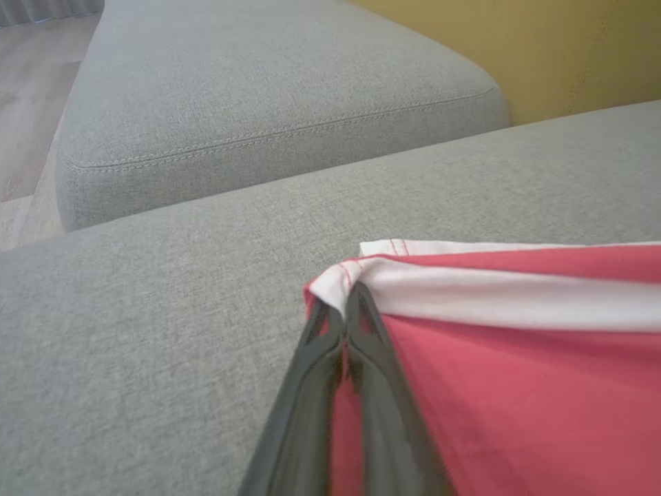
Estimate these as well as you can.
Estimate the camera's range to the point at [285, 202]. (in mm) Approximately 193 millimetres.
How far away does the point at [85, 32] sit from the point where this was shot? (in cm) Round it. About 212 centimetres.
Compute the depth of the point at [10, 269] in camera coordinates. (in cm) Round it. I'd say 17 centimetres.
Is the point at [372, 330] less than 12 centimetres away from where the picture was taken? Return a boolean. True
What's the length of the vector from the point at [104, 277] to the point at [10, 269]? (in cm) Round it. ~6 centimetres
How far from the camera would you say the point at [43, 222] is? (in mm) 789 millimetres or so.
